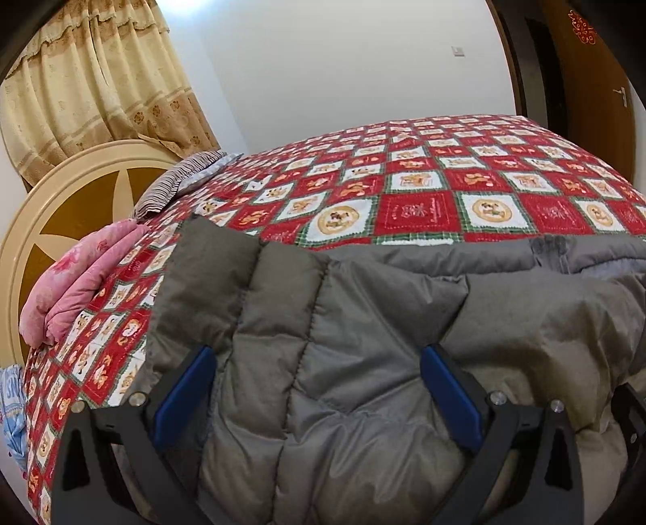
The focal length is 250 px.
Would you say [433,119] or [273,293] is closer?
[273,293]

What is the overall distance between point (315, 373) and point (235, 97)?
96.12 inches

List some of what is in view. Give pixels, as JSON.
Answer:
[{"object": "folded pink quilt", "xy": [76, 283]}]

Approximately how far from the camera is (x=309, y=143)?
36.76 inches

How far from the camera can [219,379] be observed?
0.10m

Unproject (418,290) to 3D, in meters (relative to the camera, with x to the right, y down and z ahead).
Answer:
(0.046, 0.007, 0.105)

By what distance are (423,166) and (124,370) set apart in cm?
54.2

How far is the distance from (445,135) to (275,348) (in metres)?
0.71

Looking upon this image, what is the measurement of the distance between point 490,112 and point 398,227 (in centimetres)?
204.3

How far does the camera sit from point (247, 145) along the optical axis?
2043mm

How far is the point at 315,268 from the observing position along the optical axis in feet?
0.39

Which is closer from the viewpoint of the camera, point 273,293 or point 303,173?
point 273,293

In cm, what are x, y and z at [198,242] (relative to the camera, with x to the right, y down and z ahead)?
(-5.8, -1.6, 11.2)

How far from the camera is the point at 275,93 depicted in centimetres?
166.6

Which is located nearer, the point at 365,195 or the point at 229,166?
the point at 365,195

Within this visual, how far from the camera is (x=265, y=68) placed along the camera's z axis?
1.51 m

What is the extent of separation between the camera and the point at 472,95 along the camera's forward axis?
1.22 metres

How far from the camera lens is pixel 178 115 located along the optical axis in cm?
122.5
